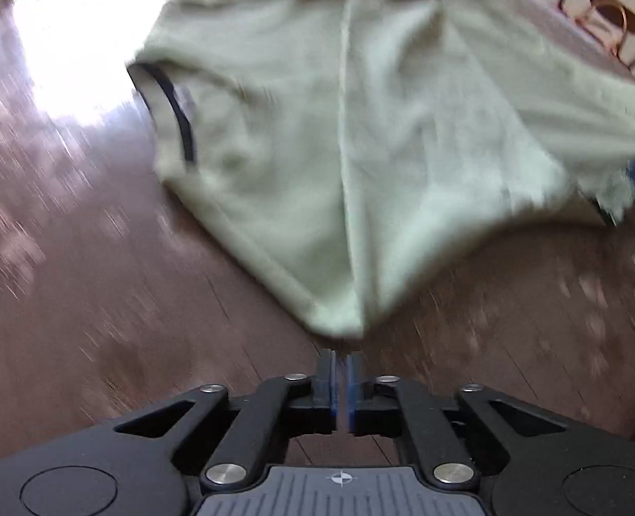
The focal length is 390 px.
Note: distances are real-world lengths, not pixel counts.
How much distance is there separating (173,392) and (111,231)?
0.112m

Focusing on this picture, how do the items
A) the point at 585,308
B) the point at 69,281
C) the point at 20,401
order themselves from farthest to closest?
the point at 585,308, the point at 69,281, the point at 20,401

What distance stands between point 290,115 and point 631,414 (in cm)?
35.6

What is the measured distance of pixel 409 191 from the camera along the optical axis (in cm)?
26.3

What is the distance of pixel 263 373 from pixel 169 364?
5.1cm

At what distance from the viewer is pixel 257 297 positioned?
21.9cm

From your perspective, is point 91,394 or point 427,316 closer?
point 91,394

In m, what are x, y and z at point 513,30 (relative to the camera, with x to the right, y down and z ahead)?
(0.283, -0.342, 0.450)

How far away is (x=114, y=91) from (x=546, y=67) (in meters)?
0.518

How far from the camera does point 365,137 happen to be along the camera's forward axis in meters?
0.283

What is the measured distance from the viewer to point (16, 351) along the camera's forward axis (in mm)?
177

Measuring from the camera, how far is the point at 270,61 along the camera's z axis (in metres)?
0.323

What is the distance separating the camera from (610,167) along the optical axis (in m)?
0.328

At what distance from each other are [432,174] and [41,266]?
0.922 feet

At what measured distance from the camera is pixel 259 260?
0.724 feet

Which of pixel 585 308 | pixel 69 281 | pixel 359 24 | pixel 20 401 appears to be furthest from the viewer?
pixel 359 24

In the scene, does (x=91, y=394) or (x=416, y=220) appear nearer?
(x=91, y=394)

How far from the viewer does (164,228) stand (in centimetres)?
23.2

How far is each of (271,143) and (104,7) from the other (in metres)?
0.380

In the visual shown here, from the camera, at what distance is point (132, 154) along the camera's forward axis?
0.258m

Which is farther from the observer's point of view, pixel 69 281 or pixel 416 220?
pixel 416 220

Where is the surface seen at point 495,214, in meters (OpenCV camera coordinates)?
(0.129, -0.032, 0.262)

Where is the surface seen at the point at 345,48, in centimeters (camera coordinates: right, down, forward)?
(2.5, -20.9, 34.7)
